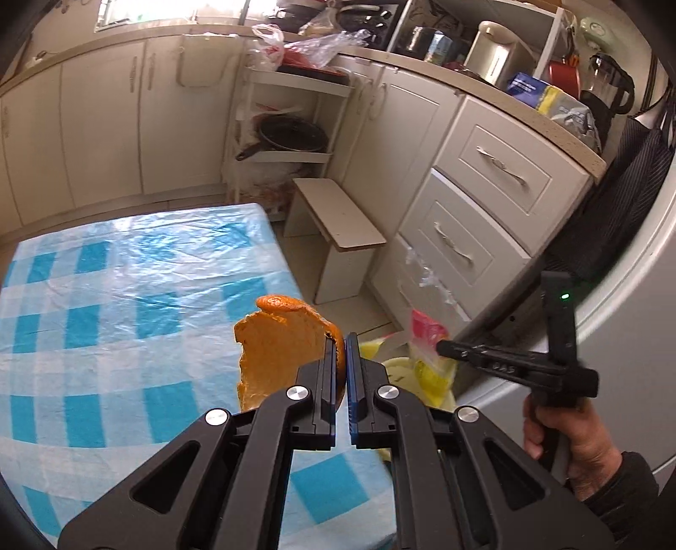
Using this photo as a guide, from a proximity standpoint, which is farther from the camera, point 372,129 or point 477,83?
point 372,129

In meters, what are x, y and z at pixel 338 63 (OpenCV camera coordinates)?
(0.006, -0.822, 0.768)

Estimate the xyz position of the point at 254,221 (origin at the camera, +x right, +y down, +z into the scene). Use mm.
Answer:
(-126, -82, 383)

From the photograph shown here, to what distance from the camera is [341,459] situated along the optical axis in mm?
193

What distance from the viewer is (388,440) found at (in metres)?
0.065

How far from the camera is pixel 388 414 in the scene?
0.070 metres

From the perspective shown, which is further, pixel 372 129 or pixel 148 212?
pixel 148 212

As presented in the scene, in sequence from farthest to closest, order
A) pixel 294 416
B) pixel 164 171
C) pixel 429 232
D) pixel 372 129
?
pixel 164 171 → pixel 372 129 → pixel 429 232 → pixel 294 416

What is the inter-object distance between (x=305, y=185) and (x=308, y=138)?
0.212 metres

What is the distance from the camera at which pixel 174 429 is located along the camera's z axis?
0.547 feet

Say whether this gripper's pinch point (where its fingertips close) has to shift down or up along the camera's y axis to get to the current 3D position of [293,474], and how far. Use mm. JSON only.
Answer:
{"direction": "down", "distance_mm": 136}

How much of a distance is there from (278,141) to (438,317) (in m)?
0.774

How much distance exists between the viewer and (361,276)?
0.853m

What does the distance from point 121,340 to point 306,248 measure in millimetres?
846

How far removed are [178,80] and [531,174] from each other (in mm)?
1045

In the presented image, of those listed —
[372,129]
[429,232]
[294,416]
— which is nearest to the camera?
[294,416]

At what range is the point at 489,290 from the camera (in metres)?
0.515

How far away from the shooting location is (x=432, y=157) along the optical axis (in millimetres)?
578

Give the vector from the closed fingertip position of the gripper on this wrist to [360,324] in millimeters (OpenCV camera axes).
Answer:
(77, 128, 713)

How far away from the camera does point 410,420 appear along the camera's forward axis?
0.063m

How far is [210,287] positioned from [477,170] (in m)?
0.560

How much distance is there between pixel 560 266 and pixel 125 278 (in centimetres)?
76.4

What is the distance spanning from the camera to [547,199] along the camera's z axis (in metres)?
0.360

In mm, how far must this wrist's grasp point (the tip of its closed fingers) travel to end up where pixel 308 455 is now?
139

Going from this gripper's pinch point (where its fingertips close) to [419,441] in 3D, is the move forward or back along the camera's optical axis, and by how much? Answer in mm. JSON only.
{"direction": "back", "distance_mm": 77}

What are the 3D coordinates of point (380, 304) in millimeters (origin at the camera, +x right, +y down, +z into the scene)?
(155, 104, 912)

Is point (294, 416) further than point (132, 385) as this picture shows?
No
